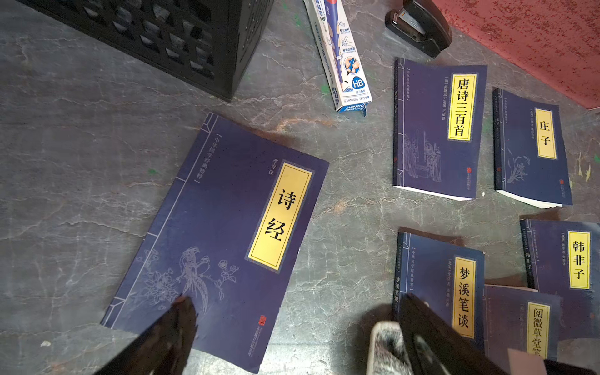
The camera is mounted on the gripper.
What's the approach-axis offset to the dark blue book at (217, 253) from the fingertips? In m, please.
0.082
am i left of the dark blue book at (217, 253)
Return a boolean.
False
What's the sideways correction so the jaws line up with the black stapler at (417, 22)? In m, please. Count right as positive.
0.181
Determine, in the wrist camera frame, whether the TCP must shift up or down to point straight at the black stapler at (417, 22).
up
Along the approach direction, how far is the black stapler at (417, 22) past the fingertips? In m, please.
0.325
